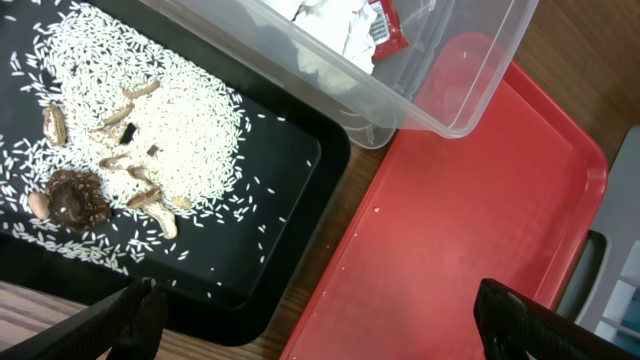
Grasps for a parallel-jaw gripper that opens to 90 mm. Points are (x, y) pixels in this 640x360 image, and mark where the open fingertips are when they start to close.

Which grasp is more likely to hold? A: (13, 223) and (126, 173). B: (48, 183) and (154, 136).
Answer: A

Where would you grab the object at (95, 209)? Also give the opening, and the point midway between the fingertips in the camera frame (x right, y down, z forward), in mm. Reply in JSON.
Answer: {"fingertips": [[52, 167], [101, 236]], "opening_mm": 57, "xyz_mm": [-170, 15, 224]}

